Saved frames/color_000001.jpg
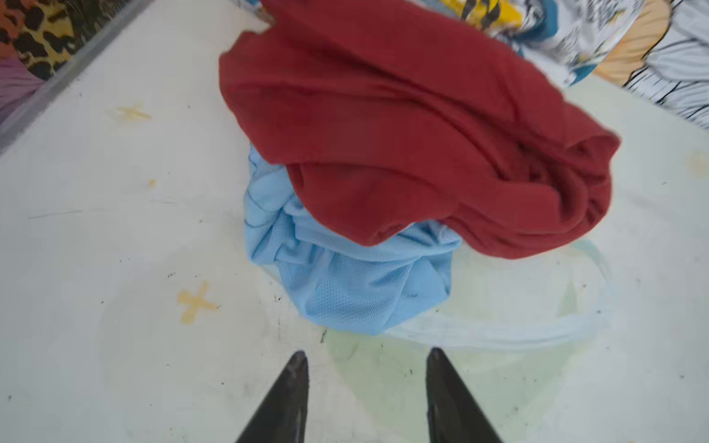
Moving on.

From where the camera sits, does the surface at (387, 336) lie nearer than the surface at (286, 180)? no
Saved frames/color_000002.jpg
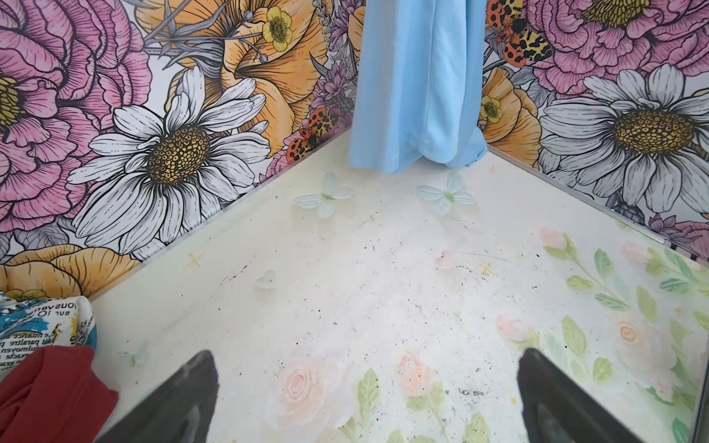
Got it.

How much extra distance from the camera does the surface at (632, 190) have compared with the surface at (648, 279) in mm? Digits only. 88
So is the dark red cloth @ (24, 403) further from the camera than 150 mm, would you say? yes
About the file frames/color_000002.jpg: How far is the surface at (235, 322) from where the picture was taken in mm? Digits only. 477
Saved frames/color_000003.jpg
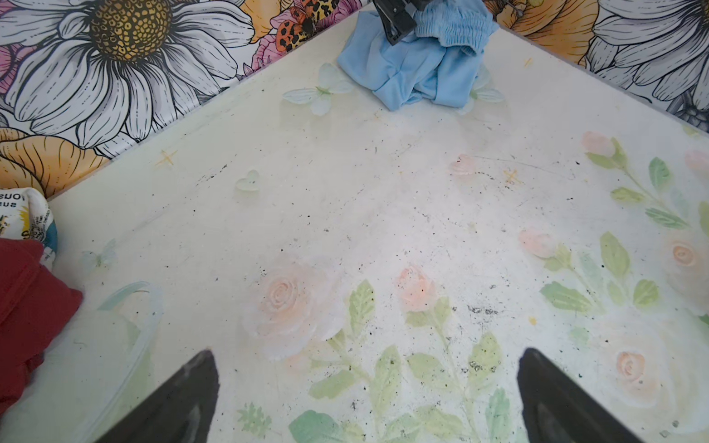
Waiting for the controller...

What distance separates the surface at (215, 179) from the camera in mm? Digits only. 435
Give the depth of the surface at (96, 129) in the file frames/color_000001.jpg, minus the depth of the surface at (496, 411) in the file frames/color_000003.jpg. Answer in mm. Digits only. -84
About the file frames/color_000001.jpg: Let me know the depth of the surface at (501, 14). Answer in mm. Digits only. 157
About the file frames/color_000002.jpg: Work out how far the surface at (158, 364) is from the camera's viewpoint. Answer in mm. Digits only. 451
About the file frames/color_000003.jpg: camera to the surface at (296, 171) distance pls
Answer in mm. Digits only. 431
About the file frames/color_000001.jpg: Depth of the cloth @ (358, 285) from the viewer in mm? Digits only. 190
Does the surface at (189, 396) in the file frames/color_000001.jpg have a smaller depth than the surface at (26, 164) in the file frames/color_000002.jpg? yes
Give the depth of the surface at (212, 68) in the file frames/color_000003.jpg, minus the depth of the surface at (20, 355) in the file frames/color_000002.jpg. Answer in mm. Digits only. 97
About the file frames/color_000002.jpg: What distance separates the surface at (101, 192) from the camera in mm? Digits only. 458
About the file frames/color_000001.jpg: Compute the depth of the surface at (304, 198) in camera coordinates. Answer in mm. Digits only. 143
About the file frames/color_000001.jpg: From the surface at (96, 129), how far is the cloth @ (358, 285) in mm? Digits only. 205
